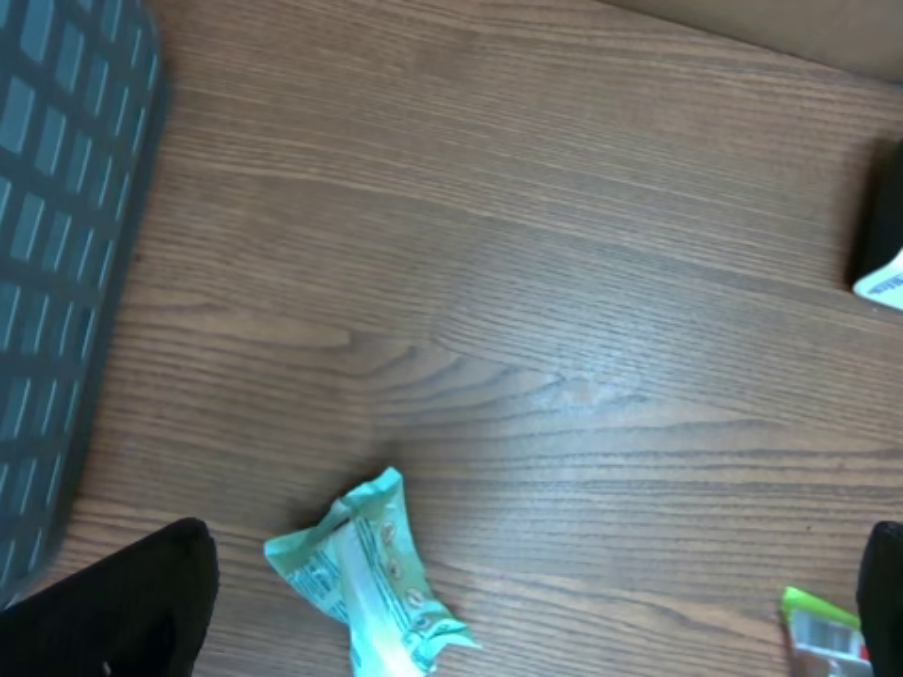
forward distance from the fingertips along the gripper's axis to the green packet seen at <348, 563> = 15.9 cm
the green packet seen at <348, 563> horizontal side vs hand = left
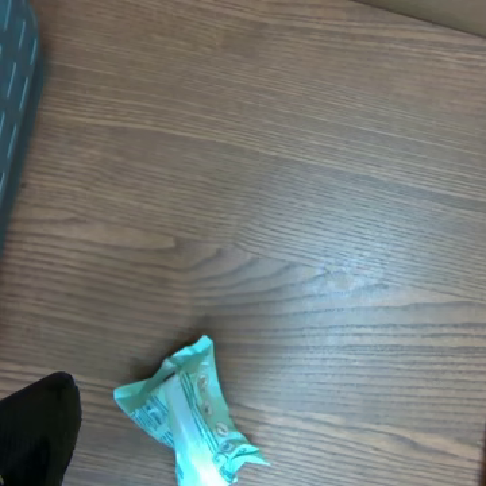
forward distance from the fingertips along the gripper's axis to the green packet seen at <174, 404> = 16.0 cm
the green packet seen at <174, 404> horizontal side vs hand = left
